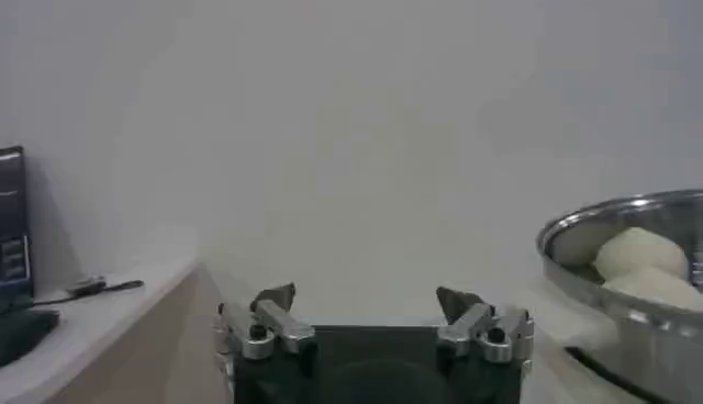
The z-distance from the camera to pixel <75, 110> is 23.9 inches.
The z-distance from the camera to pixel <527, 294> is 12.5 inches.
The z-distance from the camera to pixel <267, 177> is 24.8 inches.
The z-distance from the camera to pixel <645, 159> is 24.0 inches.
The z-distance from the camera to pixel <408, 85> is 23.5 inches.
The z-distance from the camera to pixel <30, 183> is 24.7 inches.
